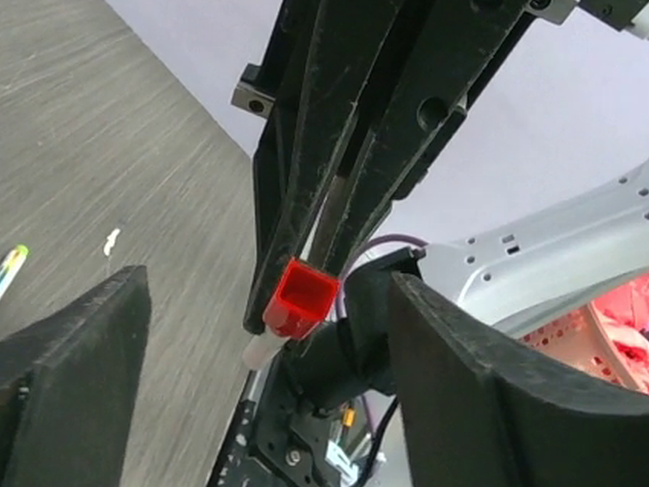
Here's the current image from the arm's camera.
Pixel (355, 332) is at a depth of 18.1 in.
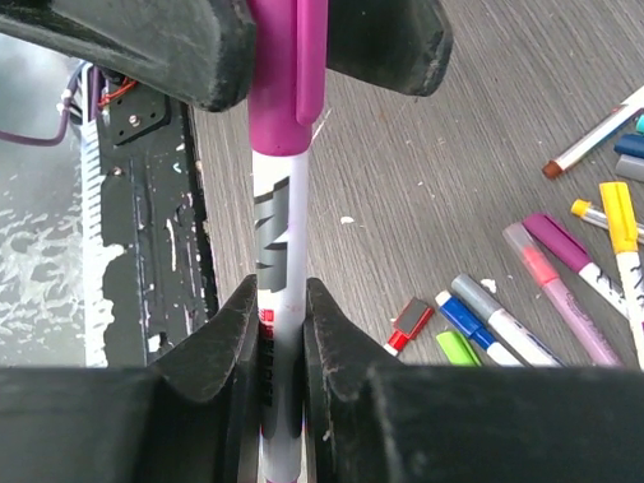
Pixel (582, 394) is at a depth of 1.4 in.
